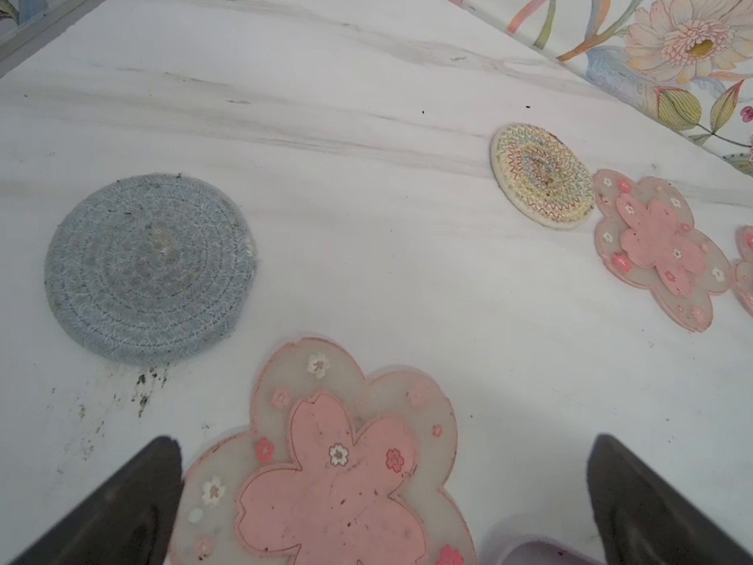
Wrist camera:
What is the remaining forward travel for the fingers to reach the blue-grey knitted round coaster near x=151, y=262? Report lengths in centimetres.
Answer:
14.6 centimetres
To center the gripper on the blue-grey knitted round coaster, go left or right?
Answer:
left
